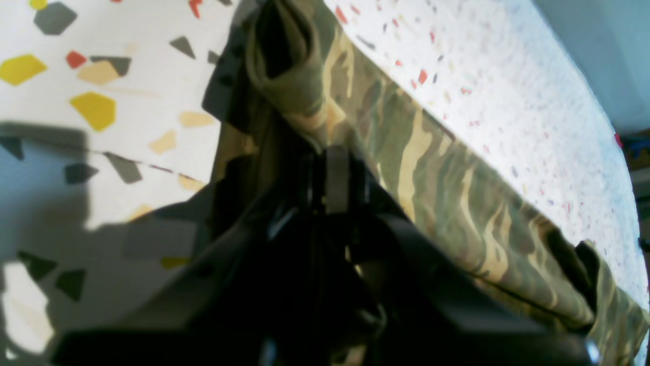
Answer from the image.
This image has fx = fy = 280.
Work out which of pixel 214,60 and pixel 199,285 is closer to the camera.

pixel 199,285

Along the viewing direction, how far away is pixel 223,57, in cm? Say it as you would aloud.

thirteen centimetres

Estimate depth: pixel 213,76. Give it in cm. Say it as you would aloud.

twelve centimetres

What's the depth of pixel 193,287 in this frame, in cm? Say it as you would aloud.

six centimetres

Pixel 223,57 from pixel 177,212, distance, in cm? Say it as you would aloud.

seven centimetres

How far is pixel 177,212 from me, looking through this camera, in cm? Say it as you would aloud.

eleven centimetres

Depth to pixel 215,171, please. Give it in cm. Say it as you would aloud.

eleven centimetres

